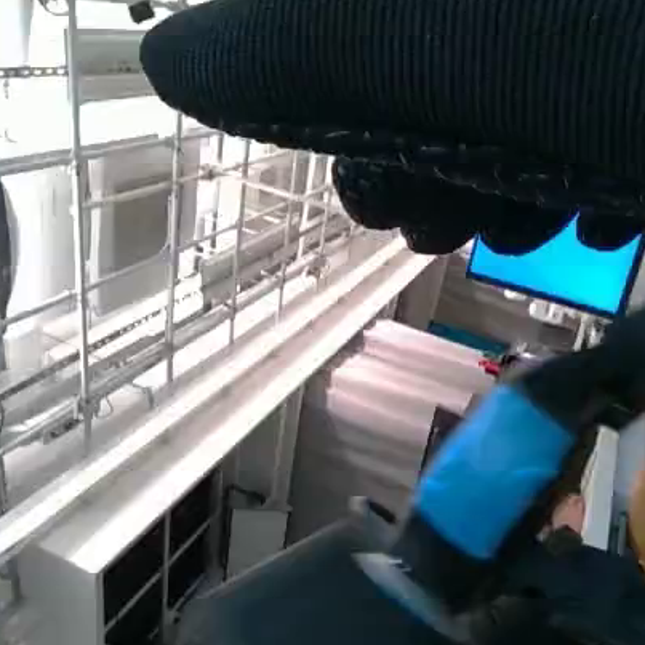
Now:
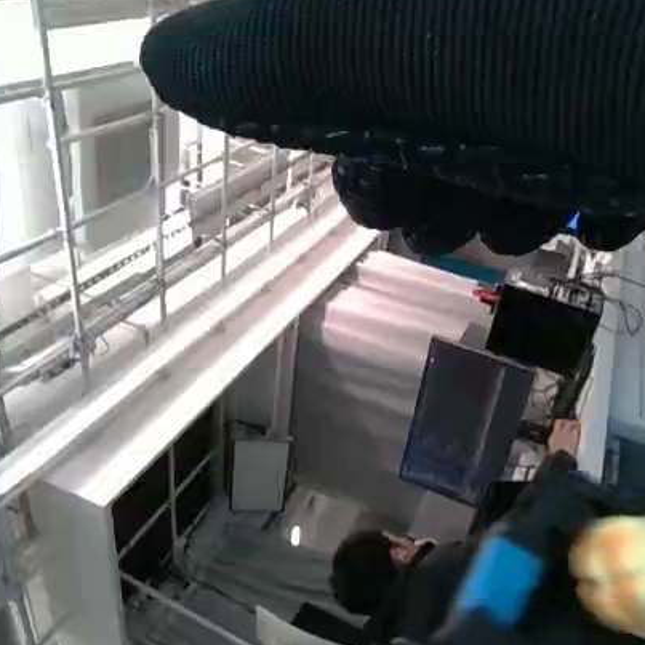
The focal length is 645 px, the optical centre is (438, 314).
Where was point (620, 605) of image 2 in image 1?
moved
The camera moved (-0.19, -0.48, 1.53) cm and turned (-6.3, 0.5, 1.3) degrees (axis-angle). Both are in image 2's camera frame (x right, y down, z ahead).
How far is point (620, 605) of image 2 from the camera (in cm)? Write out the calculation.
Match in image 1: it moved, so can't triangulate
Estimated depth ≈ 22.0 cm
